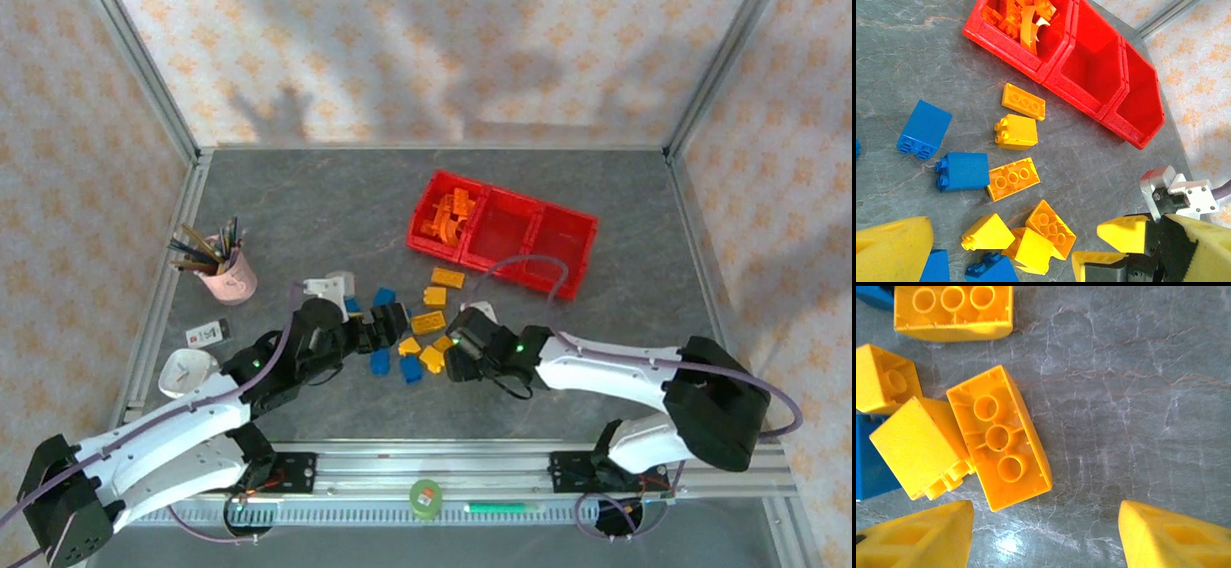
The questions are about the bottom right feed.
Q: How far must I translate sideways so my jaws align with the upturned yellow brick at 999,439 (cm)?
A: For the upturned yellow brick at 999,439: 2.4 cm to the left.
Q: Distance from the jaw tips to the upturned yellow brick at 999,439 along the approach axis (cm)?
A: 3.4 cm or so.
